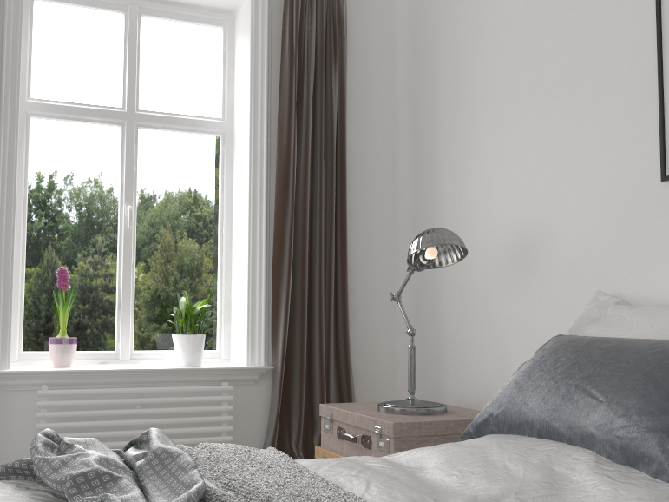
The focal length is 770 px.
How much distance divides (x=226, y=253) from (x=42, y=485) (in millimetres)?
2453

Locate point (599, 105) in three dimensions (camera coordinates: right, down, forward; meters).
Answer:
(0.96, -0.53, 2.86)

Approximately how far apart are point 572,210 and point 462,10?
126cm

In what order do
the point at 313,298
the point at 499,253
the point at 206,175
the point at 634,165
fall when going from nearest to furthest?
the point at 634,165, the point at 499,253, the point at 313,298, the point at 206,175

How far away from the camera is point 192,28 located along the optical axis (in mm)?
4196

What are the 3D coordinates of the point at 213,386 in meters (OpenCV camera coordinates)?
(-0.57, 0.64, 3.61)

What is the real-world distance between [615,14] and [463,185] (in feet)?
3.48

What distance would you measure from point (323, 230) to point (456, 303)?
0.76 metres

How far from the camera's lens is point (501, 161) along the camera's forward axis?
133 inches

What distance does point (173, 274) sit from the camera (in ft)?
13.3

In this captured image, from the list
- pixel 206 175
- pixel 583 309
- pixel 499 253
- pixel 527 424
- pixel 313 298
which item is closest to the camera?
pixel 527 424

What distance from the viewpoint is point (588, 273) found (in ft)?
9.40

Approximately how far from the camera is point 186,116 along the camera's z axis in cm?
412

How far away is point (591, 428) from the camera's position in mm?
1865

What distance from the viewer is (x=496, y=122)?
342 cm

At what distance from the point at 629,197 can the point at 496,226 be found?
0.75 meters

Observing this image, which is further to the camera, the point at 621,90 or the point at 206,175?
the point at 206,175

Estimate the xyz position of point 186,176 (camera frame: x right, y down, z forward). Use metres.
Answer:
(-0.79, -0.40, 4.11)

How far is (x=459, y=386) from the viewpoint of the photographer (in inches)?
141

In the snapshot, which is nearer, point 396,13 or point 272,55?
point 272,55

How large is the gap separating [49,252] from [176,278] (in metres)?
0.66

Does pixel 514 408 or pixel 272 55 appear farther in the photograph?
pixel 272 55

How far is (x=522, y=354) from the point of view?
3.19 m
